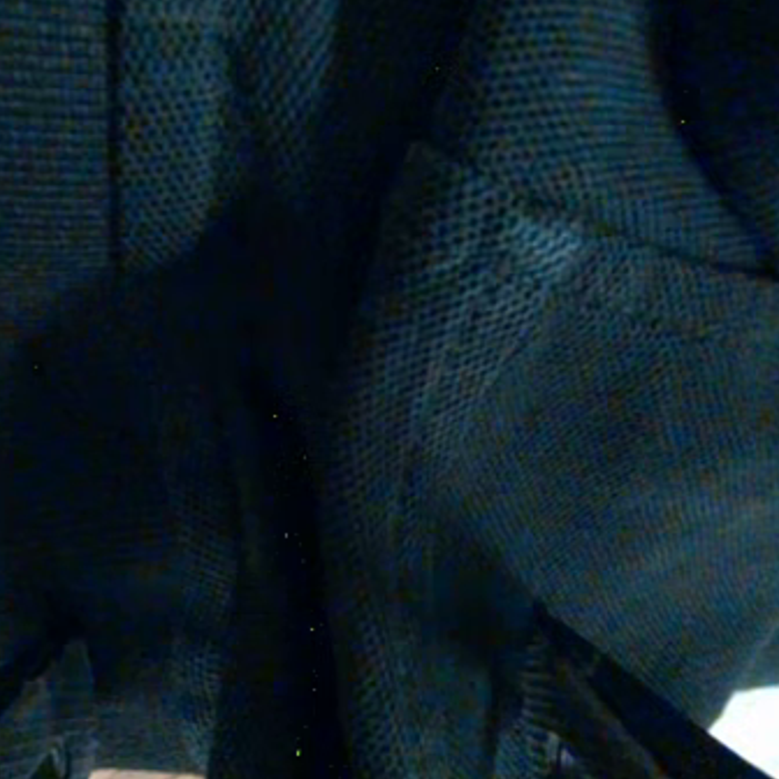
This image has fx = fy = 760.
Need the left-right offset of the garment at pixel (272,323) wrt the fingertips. 3 millimeters to the left
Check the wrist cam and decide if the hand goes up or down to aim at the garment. up
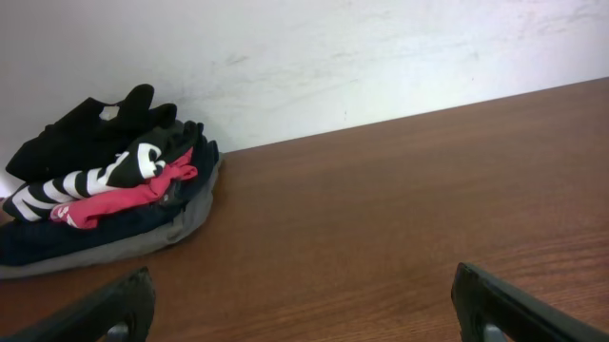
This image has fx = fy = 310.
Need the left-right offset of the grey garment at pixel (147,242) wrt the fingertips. 194 millimeters to the left
